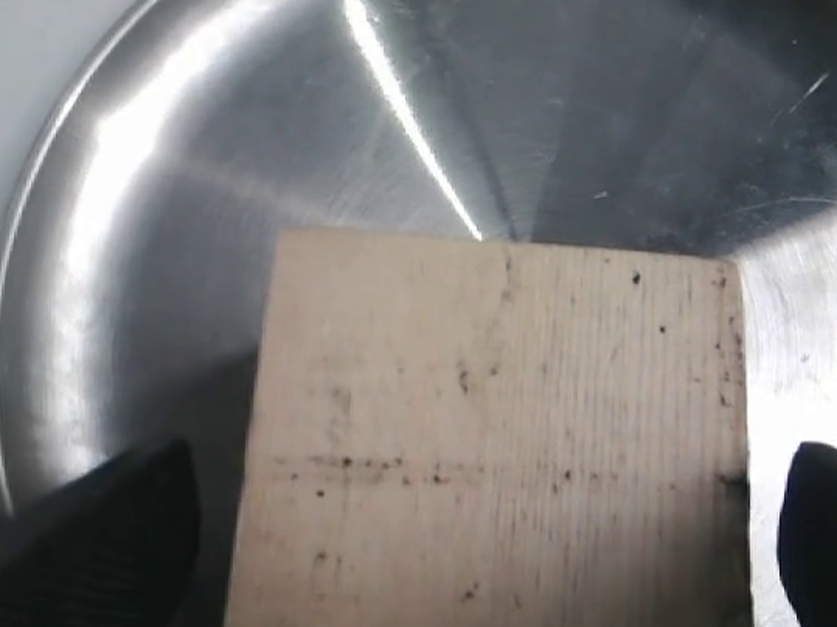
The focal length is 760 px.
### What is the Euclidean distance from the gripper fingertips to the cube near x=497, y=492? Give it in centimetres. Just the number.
0.8

